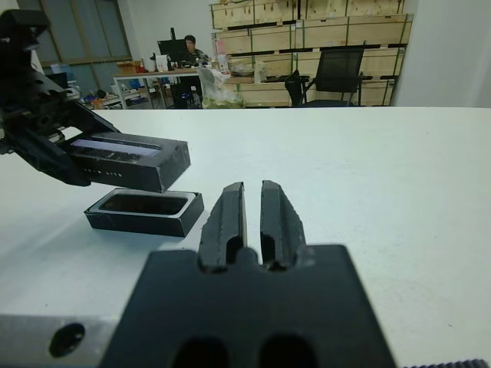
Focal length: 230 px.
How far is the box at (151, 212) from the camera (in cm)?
23.0
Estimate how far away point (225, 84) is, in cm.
279.0
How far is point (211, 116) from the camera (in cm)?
66.1
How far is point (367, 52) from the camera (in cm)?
239.6
